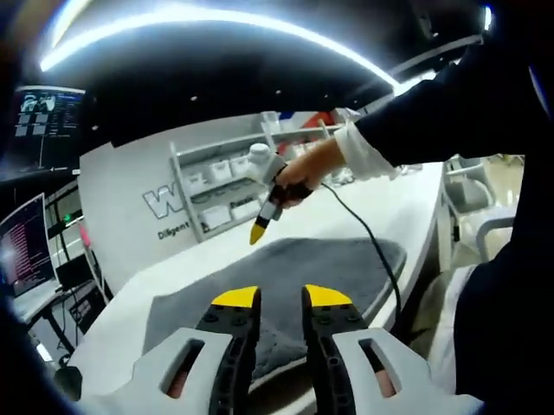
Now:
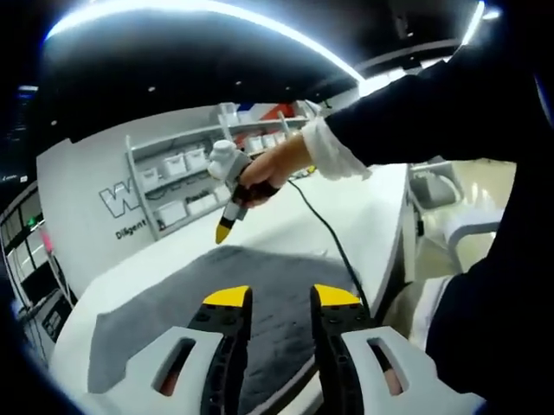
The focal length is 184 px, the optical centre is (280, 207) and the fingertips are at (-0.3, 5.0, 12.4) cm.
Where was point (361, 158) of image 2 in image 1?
[389, 159]
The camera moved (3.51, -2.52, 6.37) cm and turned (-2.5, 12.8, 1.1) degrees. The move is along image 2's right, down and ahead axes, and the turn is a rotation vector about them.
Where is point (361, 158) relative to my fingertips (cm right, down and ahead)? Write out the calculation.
Match in image 1: (389, 159)
Lens distortion: too large to triangulate
Depth by eye ≈ 24.8 cm
Right of the camera ≈ 12.0 cm
Down from the camera ≈ -7.2 cm
From the fingertips = (right, down, depth) - fingertips = (12.0, -7.2, 24.8) - (-0.3, 5.0, 12.4) = (12.3, -12.2, 12.4) cm
Would closing now pinch that exact spot? no
